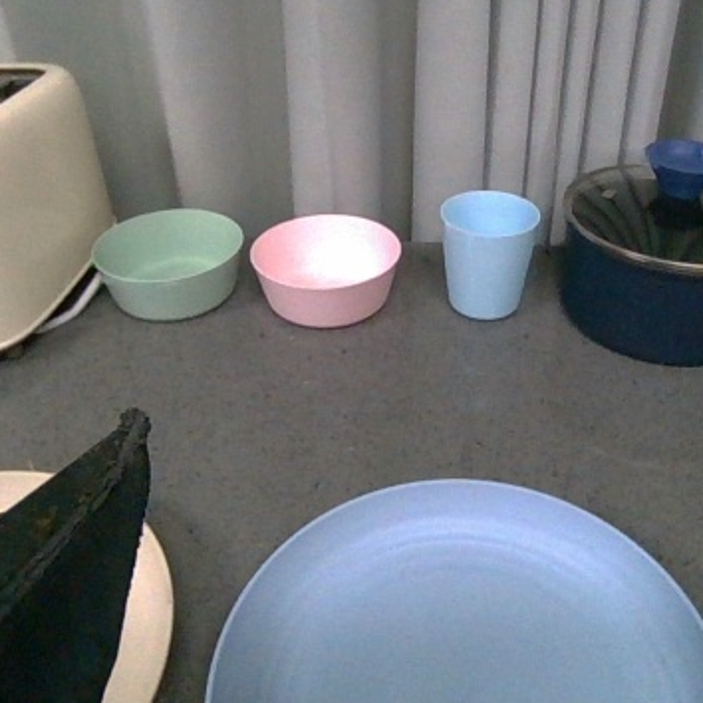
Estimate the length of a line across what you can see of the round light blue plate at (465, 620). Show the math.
Real size ≈ 21.1 cm
Edges: (233, 608), (696, 608)
Size in the image = 696 - 233 = 463 px
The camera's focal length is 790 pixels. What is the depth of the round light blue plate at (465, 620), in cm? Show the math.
Depth = focal length · real size / size in the image = 790 · 21.1 / 463 = 36.0 cm
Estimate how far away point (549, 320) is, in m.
0.608
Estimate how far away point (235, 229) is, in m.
0.657
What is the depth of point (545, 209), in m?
0.689
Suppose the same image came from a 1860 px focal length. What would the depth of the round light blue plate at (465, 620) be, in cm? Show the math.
Depth = focal length · real size / size in the image = 1860 · 21.1 / 463 = 84.8 cm
